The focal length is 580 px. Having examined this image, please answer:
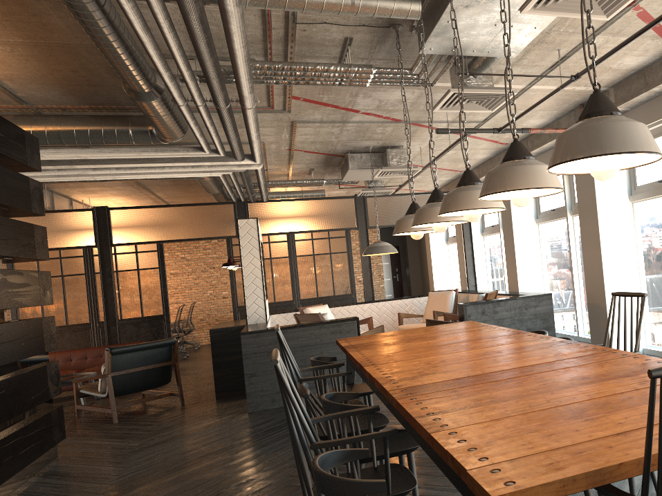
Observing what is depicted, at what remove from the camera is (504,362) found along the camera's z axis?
8.82 feet

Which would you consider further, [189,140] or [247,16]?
[189,140]

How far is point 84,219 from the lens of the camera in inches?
414

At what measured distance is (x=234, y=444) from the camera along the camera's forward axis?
5214 millimetres

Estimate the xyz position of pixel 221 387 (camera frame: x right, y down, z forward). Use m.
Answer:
(-1.22, 1.65, 7.55)

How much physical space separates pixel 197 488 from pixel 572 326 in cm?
589

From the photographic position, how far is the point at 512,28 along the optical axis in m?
3.76

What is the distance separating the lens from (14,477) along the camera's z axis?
5.01m

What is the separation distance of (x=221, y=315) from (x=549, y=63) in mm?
11592

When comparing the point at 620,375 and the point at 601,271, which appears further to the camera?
the point at 601,271

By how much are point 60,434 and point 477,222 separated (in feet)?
26.9

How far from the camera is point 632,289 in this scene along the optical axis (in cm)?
618

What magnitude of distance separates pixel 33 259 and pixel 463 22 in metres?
4.02

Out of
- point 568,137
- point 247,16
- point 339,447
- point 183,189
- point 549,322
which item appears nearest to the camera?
point 568,137

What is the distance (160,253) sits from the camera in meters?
11.6

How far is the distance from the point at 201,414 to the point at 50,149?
297 centimetres

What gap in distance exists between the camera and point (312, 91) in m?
5.93

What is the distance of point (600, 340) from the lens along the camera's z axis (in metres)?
6.35

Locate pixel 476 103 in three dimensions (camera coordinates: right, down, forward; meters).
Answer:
(1.25, -1.30, 5.04)

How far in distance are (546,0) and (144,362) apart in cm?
592

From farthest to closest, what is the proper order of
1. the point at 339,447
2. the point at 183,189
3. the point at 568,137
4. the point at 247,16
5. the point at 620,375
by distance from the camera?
the point at 183,189
the point at 247,16
the point at 339,447
the point at 620,375
the point at 568,137

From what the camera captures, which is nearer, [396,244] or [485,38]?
[485,38]

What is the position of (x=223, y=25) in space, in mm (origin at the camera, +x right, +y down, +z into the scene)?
(-553, -1221, 3522)
